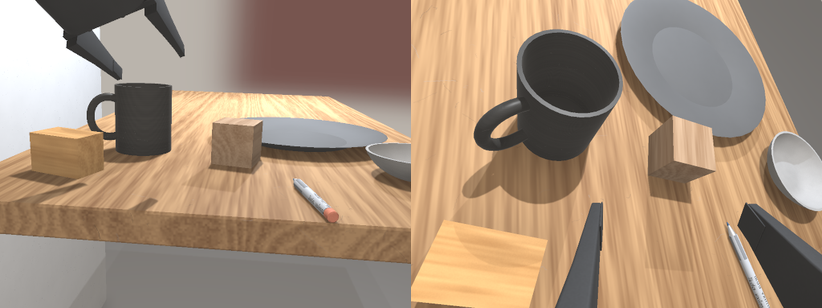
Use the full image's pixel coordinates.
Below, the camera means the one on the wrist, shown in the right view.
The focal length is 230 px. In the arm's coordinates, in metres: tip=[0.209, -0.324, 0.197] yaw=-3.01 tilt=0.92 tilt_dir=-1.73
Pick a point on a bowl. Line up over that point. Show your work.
Bowl: pixel (795, 170)
Where the gripper would land, going straight down: (600, 230)
Gap right in the picture ≈ 0.315 m
Gap up in the picture ≈ 0.094 m
Picture right, in the arm's axes = (cos(yaw), sin(yaw)) = (cos(-3.01), sin(-3.01)) = (-0.991, -0.131)
Picture up, in the arm's axes = (-sin(yaw), cos(yaw)) = (0.131, -0.991)
Move = gap right × picture right + gap up × picture up = 0.315 × (-0.991, -0.131) + 0.094 × (0.131, -0.991) = (-0.300, -0.134) m
New position = tip + move = (0.209, -0.324) + (-0.300, -0.134) = (-0.091, -0.458) m
Distance to move = √((-0.300)² + (-0.134)²) = 0.329 m
Lined up before the move (within 0.02 m)? 0.329 ≥ 0.02, so no
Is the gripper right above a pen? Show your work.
Pen: pixel (747, 268)
Where the gripper would land, going straight down: (600, 230)
Gap right in the picture ≈ 0.168 m
Gap up in the picture ≈ -0.037 m
Picture right, in the arm's axes = (cos(yaw), sin(yaw)) = (cos(-3.01), sin(-3.01)) = (-0.991, -0.131)
Picture up, in the arm's axes = (-sin(yaw), cos(yaw)) = (0.131, -0.991)
Move = gap right × picture right + gap up × picture up = 0.168 × (-0.991, -0.131) + (-0.037) × (0.131, -0.991) = (-0.171, 0.015) m
New position = tip + move = (0.209, -0.324) + (-0.171, 0.015) = (0.038, -0.309) m
Distance to move = √((-0.171)² + 0.015²) = 0.172 m
Lined up (within 0.02 m)? 0.172 ≥ 0.02, so no
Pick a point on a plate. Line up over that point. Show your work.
Plate: pixel (693, 66)
Where the gripper would land, going straight down: (600, 230)
Gap right in the picture ≈ 0.144 m
Gap up in the picture ≈ 0.244 m
Picture right, in the arm's axes = (cos(yaw), sin(yaw)) = (cos(-3.01), sin(-3.01)) = (-0.991, -0.131)
Picture up, in the arm's axes = (-sin(yaw), cos(yaw)) = (0.131, -0.991)
Move = gap right × picture right + gap up × picture up = 0.144 × (-0.991, -0.131) + 0.244 × (0.131, -0.991) = (-0.111, -0.261) m
New position = tip + move = (0.209, -0.324) + (-0.111, -0.261) = (0.098, -0.585) m
Distance to move = √((-0.111)² + (-0.261)²) = 0.284 m
Lined up before the move (within 0.02 m)? 0.284 ≥ 0.02, so no
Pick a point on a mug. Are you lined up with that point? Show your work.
Mug: pixel (562, 84)
Where the gripper would land, going straight down: (600, 230)
Gap right in the picture ≈ -0.050 m
Gap up in the picture ≈ 0.133 m
Picture right, in the arm's axes = (cos(yaw), sin(yaw)) = (cos(-3.01), sin(-3.01)) = (-0.991, -0.131)
Picture up, in the arm's axes = (-sin(yaw), cos(yaw)) = (0.131, -0.991)
Move = gap right × picture right + gap up × picture up = -0.050 × (-0.991, -0.131) + 0.133 × (0.131, -0.991) = (0.067, -0.125) m
New position = tip + move = (0.209, -0.324) + (0.067, -0.125) = (0.276, -0.449) m
Distance to move = √(0.067² + (-0.125)²) = 0.142 m
Lined up (within 0.02 m)? 0.142 ≥ 0.02, so no
